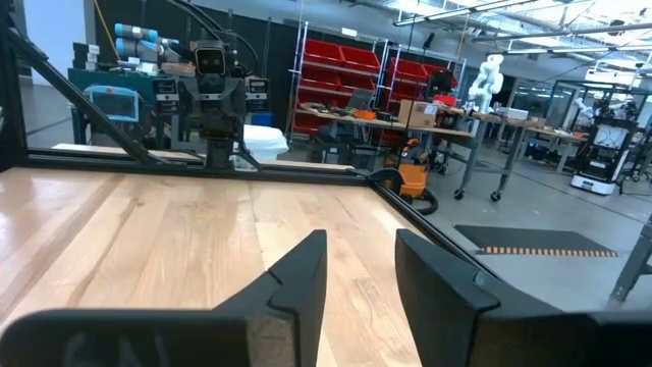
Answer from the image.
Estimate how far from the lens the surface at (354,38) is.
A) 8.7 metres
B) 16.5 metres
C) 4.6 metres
C
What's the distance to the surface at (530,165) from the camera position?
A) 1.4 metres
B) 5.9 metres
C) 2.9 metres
B
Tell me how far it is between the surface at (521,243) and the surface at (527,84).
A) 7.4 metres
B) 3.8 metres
B
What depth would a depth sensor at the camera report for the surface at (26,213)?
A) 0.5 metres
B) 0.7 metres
A
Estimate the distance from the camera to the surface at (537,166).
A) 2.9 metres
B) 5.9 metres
B
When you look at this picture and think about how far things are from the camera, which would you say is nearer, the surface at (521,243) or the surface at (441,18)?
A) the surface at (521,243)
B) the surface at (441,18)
A
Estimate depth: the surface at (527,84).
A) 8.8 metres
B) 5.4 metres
B
